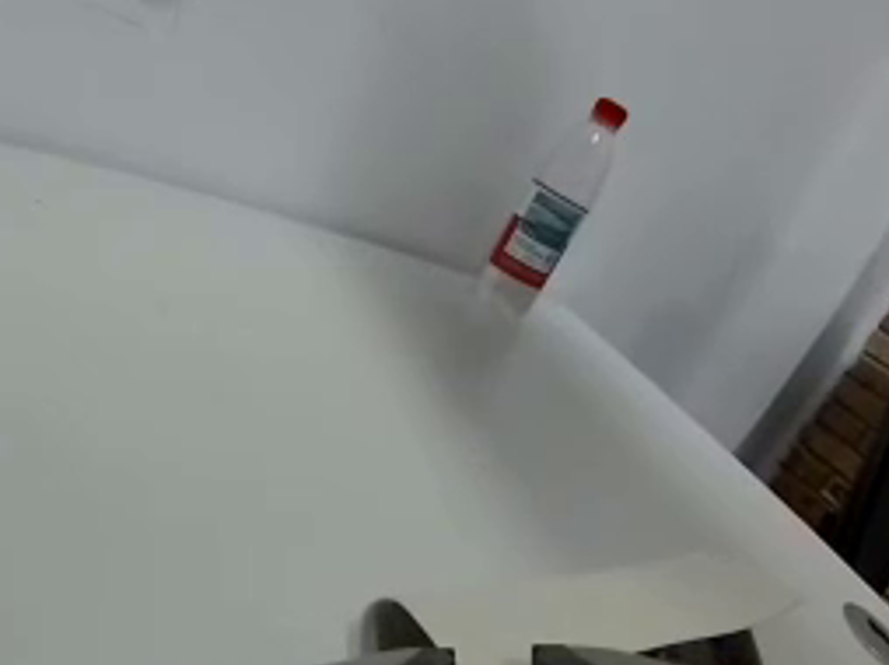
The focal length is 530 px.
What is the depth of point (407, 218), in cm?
52.9
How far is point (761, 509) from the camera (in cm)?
42.5
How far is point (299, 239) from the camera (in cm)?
42.6
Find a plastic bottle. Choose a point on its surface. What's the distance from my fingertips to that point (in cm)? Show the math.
Where the fingertips would meet: at (528, 618), depth: about 11.0 cm
Plastic bottle: at (565, 187), depth: about 47.9 cm
Ahead = object depth - fingertip depth = 47.9 - 11.0 = 36.9 cm
Right of the fingertips: about 6.1 cm
Down from the fingertips: about -23.2 cm
Straight-line distance = sqrt(ahead^2 + right^2 + down^2) = sqrt(36.9^2 + 6.1^2 + (-23.2)^2) = 44.0 cm
